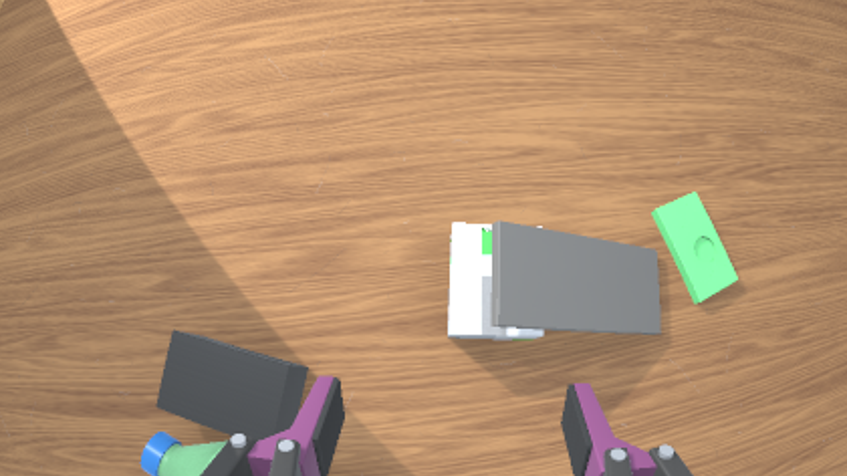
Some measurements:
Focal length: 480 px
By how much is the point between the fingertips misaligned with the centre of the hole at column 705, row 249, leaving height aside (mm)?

217

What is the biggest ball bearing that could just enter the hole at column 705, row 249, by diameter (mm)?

21

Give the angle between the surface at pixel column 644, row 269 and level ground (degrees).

21

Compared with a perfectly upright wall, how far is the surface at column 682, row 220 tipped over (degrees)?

90

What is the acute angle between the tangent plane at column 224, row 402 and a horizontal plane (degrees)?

0

